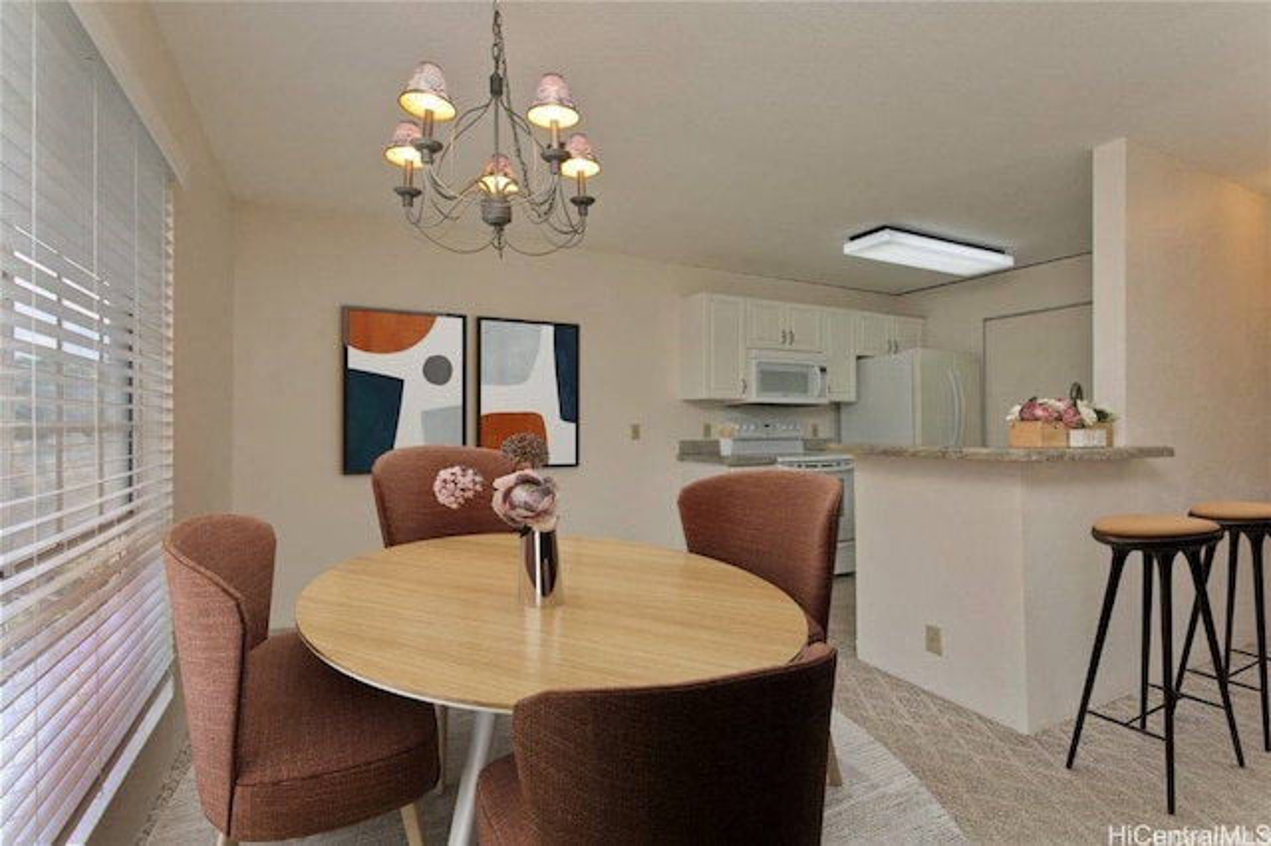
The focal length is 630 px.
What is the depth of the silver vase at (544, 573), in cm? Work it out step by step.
Edges: (538, 530), (544, 607)
Real size: about 16.5 cm
Size in the image = sqrt((544 - 538)^2 + (607 - 530)^2) = 77 px
Depth = focal length * real size / size in the image = 630 * 16.5 / 77 = 135.0 cm
